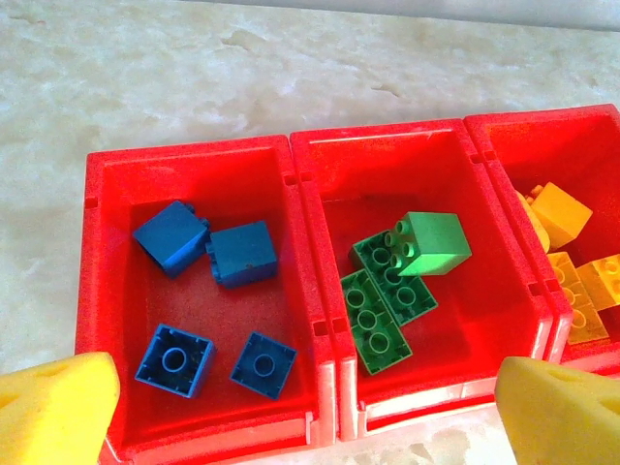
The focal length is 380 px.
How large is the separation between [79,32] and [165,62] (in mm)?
95

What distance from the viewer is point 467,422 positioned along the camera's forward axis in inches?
9.83

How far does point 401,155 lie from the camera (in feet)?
0.876

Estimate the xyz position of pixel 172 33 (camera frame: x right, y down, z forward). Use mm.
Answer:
(-132, -205, 382)

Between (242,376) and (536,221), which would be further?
(536,221)

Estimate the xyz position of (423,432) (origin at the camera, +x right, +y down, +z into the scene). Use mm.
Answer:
(78, 128, 245)

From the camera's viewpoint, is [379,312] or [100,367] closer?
[100,367]

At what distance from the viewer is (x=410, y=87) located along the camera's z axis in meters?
0.376

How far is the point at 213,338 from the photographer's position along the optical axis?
0.258 meters

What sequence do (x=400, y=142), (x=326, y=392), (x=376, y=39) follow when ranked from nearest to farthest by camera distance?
(x=326, y=392) < (x=400, y=142) < (x=376, y=39)

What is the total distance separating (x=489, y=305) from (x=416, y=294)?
0.154 ft

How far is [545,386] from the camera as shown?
76 millimetres

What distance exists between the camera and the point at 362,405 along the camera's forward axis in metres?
0.205

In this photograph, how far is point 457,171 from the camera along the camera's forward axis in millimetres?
256

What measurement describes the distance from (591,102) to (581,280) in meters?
0.227

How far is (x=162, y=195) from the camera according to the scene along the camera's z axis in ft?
0.842

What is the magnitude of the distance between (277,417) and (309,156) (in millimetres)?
150
